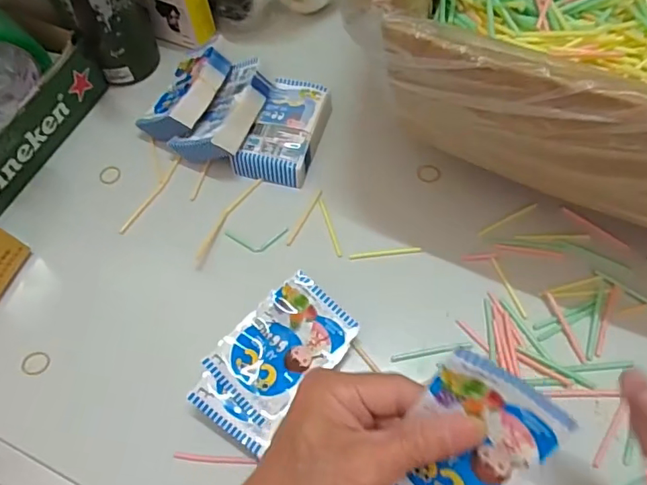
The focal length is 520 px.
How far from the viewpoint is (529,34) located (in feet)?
1.279

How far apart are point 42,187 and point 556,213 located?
18.96 inches

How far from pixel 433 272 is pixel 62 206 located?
34.8 centimetres

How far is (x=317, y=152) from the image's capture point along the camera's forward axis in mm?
514

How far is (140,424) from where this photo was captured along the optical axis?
481 millimetres

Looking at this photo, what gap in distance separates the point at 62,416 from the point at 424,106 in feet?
1.340

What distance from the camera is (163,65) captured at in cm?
57.8

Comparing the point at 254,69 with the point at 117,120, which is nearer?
the point at 254,69

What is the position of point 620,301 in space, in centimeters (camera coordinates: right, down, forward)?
(23.8, 4.7, 41.1)

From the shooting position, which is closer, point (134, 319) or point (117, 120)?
point (134, 319)

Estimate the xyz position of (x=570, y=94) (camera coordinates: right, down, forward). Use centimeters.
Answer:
(13.7, -8.2, 28.4)

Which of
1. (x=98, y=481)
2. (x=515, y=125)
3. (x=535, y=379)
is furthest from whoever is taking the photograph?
(x=98, y=481)

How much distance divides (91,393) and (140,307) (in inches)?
3.48

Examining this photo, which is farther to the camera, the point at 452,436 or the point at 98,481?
the point at 98,481

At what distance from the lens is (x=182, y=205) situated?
0.492 m

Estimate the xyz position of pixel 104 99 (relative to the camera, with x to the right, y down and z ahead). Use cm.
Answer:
(-23.5, -15.4, 56.1)

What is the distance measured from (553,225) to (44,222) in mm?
460

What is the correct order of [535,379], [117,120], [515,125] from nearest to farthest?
[515,125] < [535,379] < [117,120]

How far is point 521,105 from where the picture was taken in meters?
0.305

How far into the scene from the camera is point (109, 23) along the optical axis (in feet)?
1.635

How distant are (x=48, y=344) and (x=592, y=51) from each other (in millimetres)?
502

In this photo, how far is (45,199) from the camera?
1.631 feet

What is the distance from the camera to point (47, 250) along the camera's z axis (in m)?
0.471
